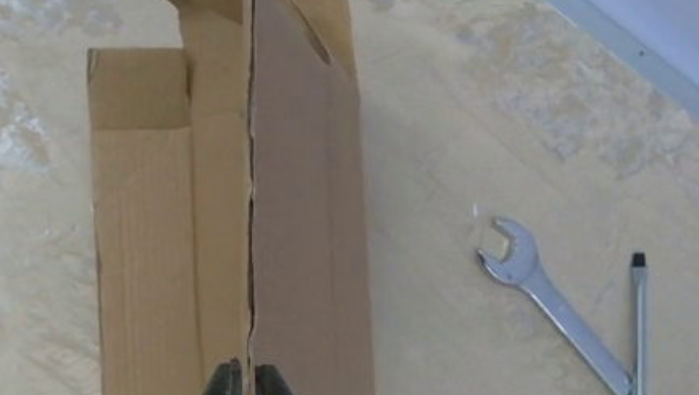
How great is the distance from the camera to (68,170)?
335 mm

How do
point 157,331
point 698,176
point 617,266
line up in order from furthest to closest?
point 698,176 → point 617,266 → point 157,331

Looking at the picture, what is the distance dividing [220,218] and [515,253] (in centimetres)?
17.0

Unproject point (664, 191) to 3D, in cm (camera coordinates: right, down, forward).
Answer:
(18.7, -0.3, 44.9)

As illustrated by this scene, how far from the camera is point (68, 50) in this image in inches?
13.79

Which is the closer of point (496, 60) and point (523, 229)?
point (523, 229)

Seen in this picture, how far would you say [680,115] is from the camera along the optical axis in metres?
0.468

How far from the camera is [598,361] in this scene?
0.401m

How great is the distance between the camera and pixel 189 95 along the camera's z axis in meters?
0.336

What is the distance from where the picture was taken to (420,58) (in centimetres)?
41.7

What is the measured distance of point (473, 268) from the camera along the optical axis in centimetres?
39.5

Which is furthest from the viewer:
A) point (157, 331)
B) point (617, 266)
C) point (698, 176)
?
point (698, 176)

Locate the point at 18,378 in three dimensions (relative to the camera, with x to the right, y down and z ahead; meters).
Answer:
(-0.154, 0.084, 0.305)

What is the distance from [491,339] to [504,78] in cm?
15.4

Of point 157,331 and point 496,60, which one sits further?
point 496,60

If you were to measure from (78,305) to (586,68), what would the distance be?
1.084 ft

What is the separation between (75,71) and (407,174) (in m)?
0.186

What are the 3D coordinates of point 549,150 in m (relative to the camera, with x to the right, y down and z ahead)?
(0.115, -0.027, 0.430)

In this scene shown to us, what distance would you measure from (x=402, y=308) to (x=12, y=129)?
0.220 metres

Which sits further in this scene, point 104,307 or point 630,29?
point 630,29

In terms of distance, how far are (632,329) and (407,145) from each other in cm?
16.6

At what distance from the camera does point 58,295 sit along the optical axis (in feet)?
1.048

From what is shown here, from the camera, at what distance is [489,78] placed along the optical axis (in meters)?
0.429
